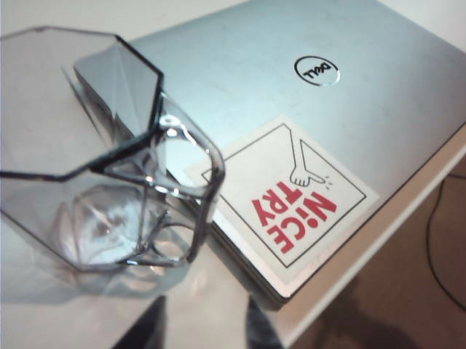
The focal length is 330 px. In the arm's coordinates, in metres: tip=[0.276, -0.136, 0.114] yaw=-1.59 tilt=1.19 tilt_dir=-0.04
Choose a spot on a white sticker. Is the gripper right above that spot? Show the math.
White sticker: at (287, 200)
Where the gripper would land: below the image
Gap right in the image ≈ 0.043 m
Gap up in the image ≈ 0.088 m
Image right, in the arm's axes = (cos(yaw), sin(yaw)) = (cos(-1.59), sin(-1.59)) = (-0.019, -1.000)
Image up, in the arm's axes = (-sin(yaw), cos(yaw)) = (1.000, -0.019)
Move = gap right × image right + gap up × image up = 0.043 × (-0.019, -1.000) + 0.088 × (1.000, -0.019) = (0.087, -0.045) m
Target = tip + move = (0.276, -0.136) + (0.087, -0.045) = (0.363, -0.181) m
Length of the move = √(0.087² + (-0.045)²) = 0.098 m
Lined up (within 0.02 m)? 0.098 ≥ 0.02, so no
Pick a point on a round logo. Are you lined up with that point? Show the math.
Round logo: at (317, 70)
Where the gripper would land: below the image
Gap right in the image ≈ 0.077 m
Gap up in the image ≈ 0.223 m
Image right, in the arm's axes = (cos(yaw), sin(yaw)) = (cos(-1.59), sin(-1.59)) = (-0.019, -1.000)
Image up, in the arm's axes = (-sin(yaw), cos(yaw)) = (1.000, -0.019)
Move = gap right × image right + gap up × image up = 0.077 × (-0.019, -1.000) + 0.223 × (1.000, -0.019) = (0.222, -0.081) m
Target = tip + move = (0.276, -0.136) + (0.222, -0.081) = (0.498, -0.217) m
Length of the move = √(0.222² + (-0.081)²) = 0.236 m
Lined up (within 0.02 m)? 0.236 ≥ 0.02, so no
